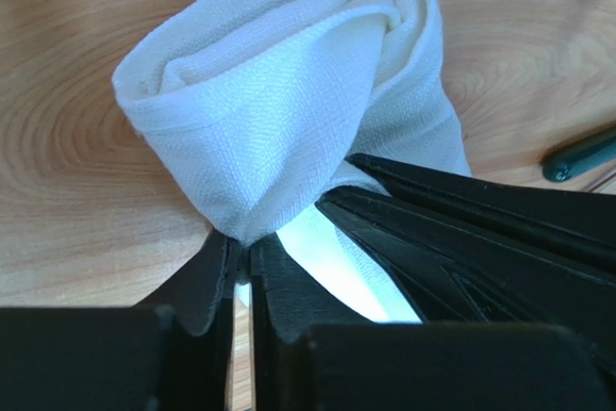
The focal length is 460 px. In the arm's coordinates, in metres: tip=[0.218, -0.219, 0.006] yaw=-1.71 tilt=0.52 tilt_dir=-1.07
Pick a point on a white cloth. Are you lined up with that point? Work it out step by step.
White cloth: at (282, 80)
Where the gripper would land: (237, 213)
Error right in the picture ≈ 0.000 m
Error up in the picture ≈ 0.057 m
Picture right, in the arm's axes = (cos(yaw), sin(yaw)) = (cos(-1.71), sin(-1.71)) = (-0.139, -0.990)
Picture up, in the arm's axes = (-sin(yaw), cos(yaw)) = (0.990, -0.139)
Move = error right × picture right + error up × picture up = 0.000 × (-0.139, -0.990) + 0.057 × (0.990, -0.139) = (0.056, -0.008) m
Target = tip + move = (0.218, -0.219) + (0.056, -0.008) = (0.274, -0.227) m
Length of the move = √(0.056² + (-0.008)²) = 0.057 m
Lined up (within 0.02 m)? 0.057 ≥ 0.02, so no
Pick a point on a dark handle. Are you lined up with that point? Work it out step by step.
Dark handle: at (581, 157)
Where the gripper would land: (237, 213)
Error right in the picture ≈ 0.171 m
Error up in the picture ≈ -0.013 m (measured in the arm's xy plane; from this camera angle, the point appears above the landing spot)
Picture right, in the arm's axes = (cos(yaw), sin(yaw)) = (cos(-1.71), sin(-1.71)) = (-0.139, -0.990)
Picture up, in the arm's axes = (-sin(yaw), cos(yaw)) = (0.990, -0.139)
Move = error right × picture right + error up × picture up = 0.171 × (-0.139, -0.990) + (-0.013) × (0.990, -0.139) = (-0.037, -0.167) m
Target = tip + move = (0.218, -0.219) + (-0.037, -0.167) = (0.181, -0.386) m
Length of the move = √((-0.037)² + (-0.167)²) = 0.171 m
Lined up (within 0.02 m)? 0.171 ≥ 0.02, so no
